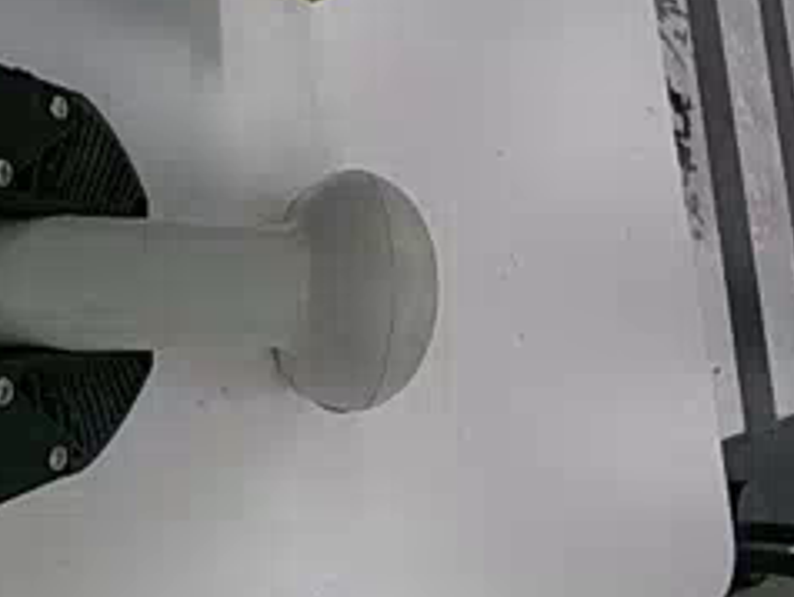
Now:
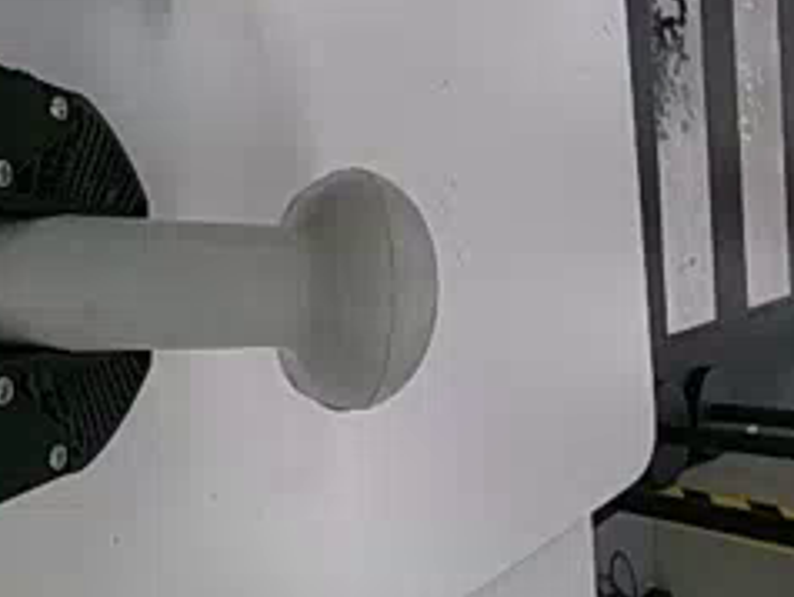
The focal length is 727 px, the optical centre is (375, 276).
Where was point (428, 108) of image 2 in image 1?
[482, 176]
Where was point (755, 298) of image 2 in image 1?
[783, 408]
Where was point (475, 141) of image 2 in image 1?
[530, 213]
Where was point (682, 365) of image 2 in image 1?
hidden
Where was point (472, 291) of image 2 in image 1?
[534, 375]
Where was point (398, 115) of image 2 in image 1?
[452, 181]
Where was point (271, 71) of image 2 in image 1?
[324, 126]
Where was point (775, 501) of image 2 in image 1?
out of view
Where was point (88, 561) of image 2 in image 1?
out of view
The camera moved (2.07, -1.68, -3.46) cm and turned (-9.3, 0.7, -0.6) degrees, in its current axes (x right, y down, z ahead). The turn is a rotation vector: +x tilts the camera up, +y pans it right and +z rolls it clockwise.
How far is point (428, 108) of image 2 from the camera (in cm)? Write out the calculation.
Same point in image 1: (482, 176)
Lens distortion: small
Corrected for the turn = (482, 176) rotated by (9.3, -0.7, 0.6) degrees = (478, 53)
Shift in y = 53 - 108 = -55 px
Pixels from centre = 53 - 276 = -223 px
Depth = (focal length * move down - pixels from centre * move ahead) / shift = (727 * (-1.68) - (-223) * (-3.46)) / (-55) = (-1221.36 - 771.58) / (-55) = -1992.94 / (-55) = 36.2 cm
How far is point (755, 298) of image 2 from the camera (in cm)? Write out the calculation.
Same point in image 1: (783, 408)
Lens distortion: small
Corrected for the turn = (783, 408) rotated by (9.3, -0.7, 0.6) degrees = (764, 292)
Shift in x = 764 - 755 = 9 px, too small to triangulate
Estimated depth ≈ 287.7 cm
